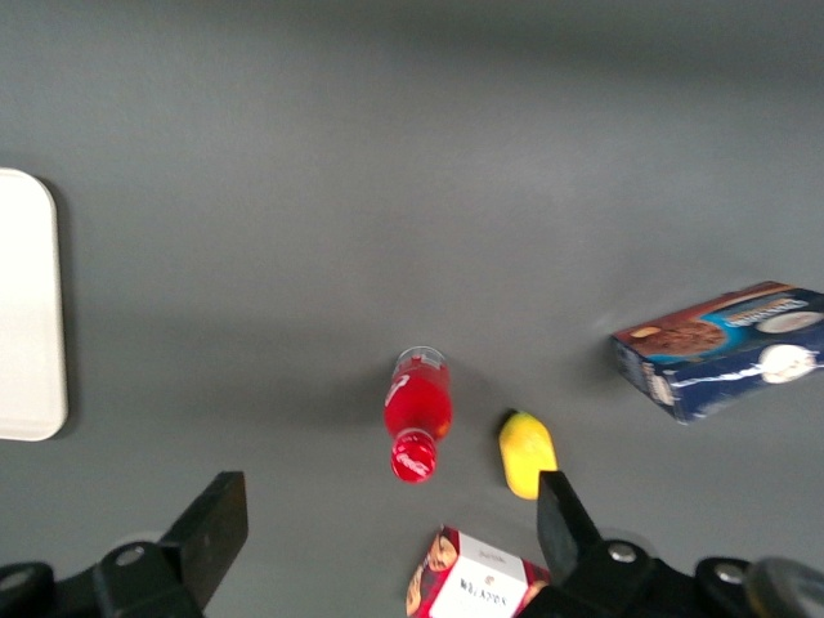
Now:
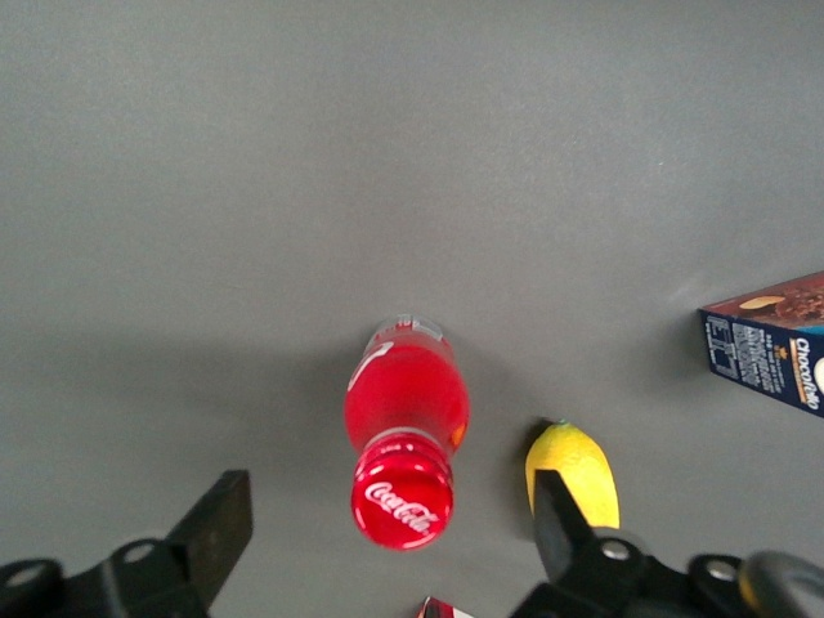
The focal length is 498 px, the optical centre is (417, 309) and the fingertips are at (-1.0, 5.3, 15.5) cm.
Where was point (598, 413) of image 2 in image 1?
[546, 404]
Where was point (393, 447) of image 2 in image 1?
[408, 438]
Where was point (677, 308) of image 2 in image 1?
[598, 333]
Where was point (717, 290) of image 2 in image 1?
[624, 320]
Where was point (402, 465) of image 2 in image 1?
[413, 447]
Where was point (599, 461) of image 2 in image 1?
[543, 436]
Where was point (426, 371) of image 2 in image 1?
[426, 394]
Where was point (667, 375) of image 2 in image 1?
[592, 377]
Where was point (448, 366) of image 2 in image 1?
[440, 390]
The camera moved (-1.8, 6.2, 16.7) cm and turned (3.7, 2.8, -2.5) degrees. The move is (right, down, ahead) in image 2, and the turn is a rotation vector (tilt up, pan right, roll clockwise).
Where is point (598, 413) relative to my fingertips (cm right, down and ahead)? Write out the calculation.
Match in image 1: (546, 404)
Lens distortion: small
Without the rotation = (546, 404) rotated by (-3.7, -2.8, 2.5) degrees = (517, 442)
Parallax in x = 517 - 598 = -81 px
Pixels from centre = 517 - 417 = 100 px
Depth = (focal length * move right - pixels from centre * move ahead) / parallax = (498 * (-1.8) - 100 * 16.7) / (-81) = (-896.4 - 1670) / (-81) = -2566.4 / (-81) = 31.7 cm
Right of the camera = (x - centre x) * depth / focal length = (598 - 417) * 31.7 / 498 = 11.5 cm
Down from the camera = (y - centre y) * depth / focal length = (413 - 309) * 31.7 / 498 = 6.6 cm
From the fingertips = (right, down, depth) - fingertips = (11.5, 6.6, 31.7) - (-1.0, 5.3, 15.5) = (12.5, 1.3, 16.2) cm
Between the fingers? no
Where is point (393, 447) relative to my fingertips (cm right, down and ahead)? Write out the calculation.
Match in image 1: (408, 438)
Lens distortion: small
Without the rotation = (408, 438) rotated by (-3.7, -2.8, 2.5) degrees = (377, 472)
Parallax in y = 472 - 447 = 25 px
Pixels from centre = 472 - 309 = 163 px
Depth = (focal length * move down - pixels from centre * move ahead) / parallax = (498 * 6.2 - 163 * 16.7) / 25 = (3087.6 - 2722.1) / 25 = 365.5 / 25 = 14.6 cm
Right of the camera = (x - centre x) * depth / focal length = (393 - 417) * 14.6 / 498 = -0.7 cm
Down from the camera = (y - centre y) * depth / focal length = (447 - 309) * 14.6 / 498 = 4.0 cm
From the fingertips = (right, down, depth) - fingertips = (-0.7, 4.0, 14.6) - (-1.0, 5.3, 15.5) = (0.3, -1.3, -0.9) cm
Between the fingers? maybe
